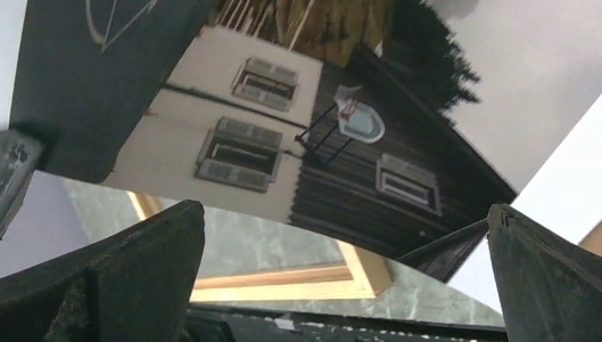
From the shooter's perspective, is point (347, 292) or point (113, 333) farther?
point (347, 292)

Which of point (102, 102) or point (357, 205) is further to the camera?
point (357, 205)

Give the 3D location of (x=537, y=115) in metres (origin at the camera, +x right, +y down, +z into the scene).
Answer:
(0.106, -0.024, 0.208)

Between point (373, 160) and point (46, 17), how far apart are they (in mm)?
147

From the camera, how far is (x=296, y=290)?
0.416m

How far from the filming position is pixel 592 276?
0.082m

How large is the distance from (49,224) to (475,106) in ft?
2.628

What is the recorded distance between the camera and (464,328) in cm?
33.1

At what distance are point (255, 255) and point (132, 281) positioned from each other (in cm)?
37.7

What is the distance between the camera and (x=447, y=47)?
8.11 inches

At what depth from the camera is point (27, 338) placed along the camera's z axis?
0.077 meters

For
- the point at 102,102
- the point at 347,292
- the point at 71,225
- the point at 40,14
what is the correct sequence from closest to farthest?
the point at 40,14, the point at 102,102, the point at 347,292, the point at 71,225

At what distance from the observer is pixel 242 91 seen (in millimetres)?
221

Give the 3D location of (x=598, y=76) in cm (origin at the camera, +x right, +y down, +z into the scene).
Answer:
(12.5, -3.9, 19.1)

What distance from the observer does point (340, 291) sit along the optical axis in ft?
1.211

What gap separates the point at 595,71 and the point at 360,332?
0.286m

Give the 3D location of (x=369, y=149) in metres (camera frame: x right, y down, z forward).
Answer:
(0.034, -0.010, 0.237)

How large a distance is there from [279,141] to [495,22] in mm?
110

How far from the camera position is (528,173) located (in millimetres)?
224

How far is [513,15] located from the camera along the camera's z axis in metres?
0.190

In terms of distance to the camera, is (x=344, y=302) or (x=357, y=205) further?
(x=344, y=302)

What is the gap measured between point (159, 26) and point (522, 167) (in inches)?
6.72

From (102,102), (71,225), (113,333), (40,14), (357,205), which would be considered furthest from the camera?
(71,225)
